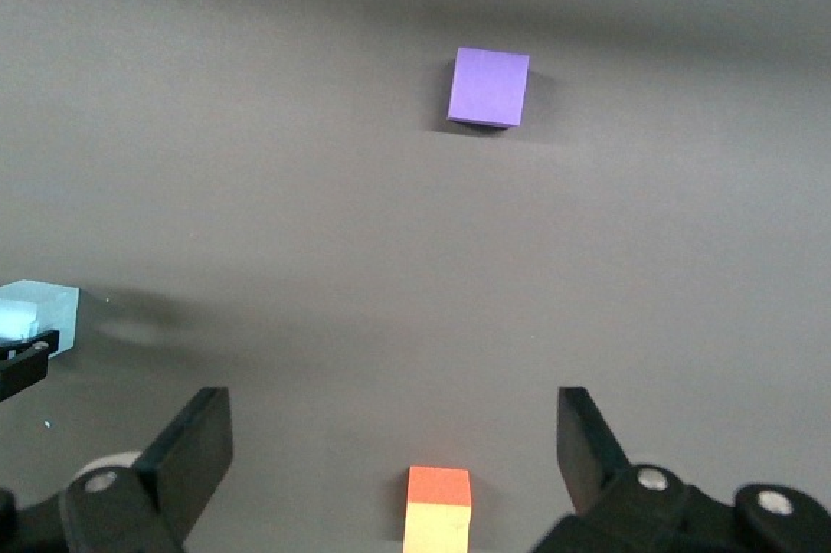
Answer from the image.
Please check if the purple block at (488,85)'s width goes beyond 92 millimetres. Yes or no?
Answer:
no
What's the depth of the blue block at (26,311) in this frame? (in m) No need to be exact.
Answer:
0.50 metres
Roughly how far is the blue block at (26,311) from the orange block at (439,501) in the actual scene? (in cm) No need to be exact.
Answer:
42 centimetres
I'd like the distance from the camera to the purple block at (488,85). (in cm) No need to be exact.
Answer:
48 centimetres
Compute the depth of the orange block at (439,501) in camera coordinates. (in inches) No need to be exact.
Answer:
20 inches
